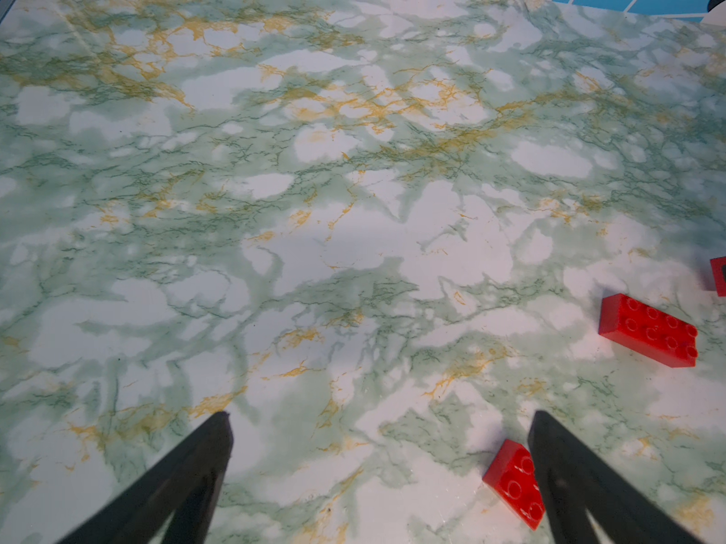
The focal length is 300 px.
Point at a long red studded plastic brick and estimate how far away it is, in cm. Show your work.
Pixel: (633, 323)
Edges: (639, 352), (658, 310)
Size in pixels = √((658 − 639)² + (352 − 310)²) = 46 px
True size ≈ 3.4 cm
Depth = focal length × true size ÷ size in pixels = 300 × 3.4 ÷ 46 = 22.2 cm
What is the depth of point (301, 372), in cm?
21.7
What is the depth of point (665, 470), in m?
0.22
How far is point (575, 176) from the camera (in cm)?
30.6
